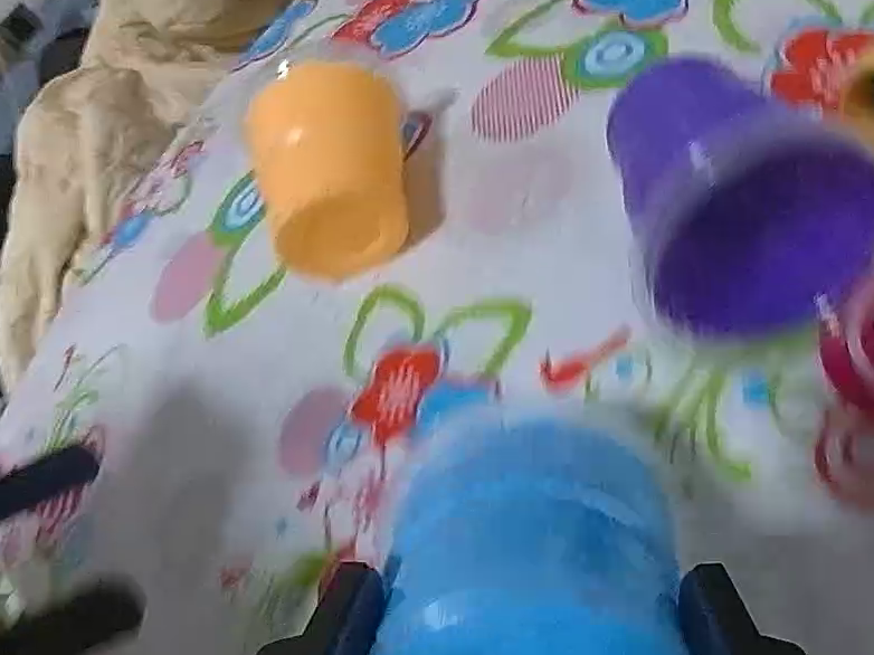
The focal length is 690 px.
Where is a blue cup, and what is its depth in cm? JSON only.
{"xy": [524, 647], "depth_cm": 9.1}
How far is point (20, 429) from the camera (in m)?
0.355
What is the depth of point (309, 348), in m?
0.269
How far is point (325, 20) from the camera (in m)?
0.415
